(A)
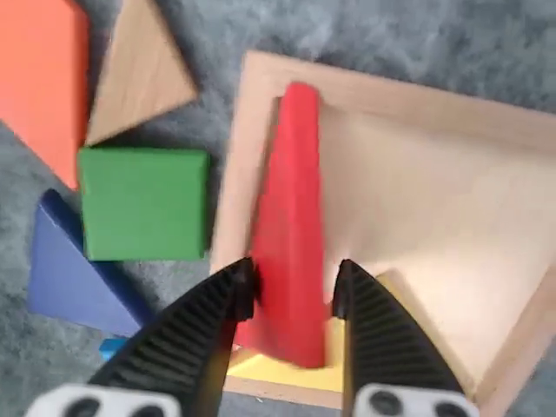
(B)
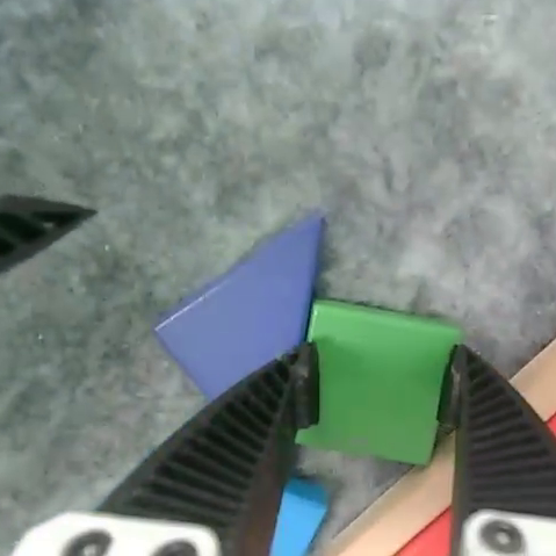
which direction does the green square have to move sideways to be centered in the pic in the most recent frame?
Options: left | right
left

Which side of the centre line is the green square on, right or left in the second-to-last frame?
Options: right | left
left

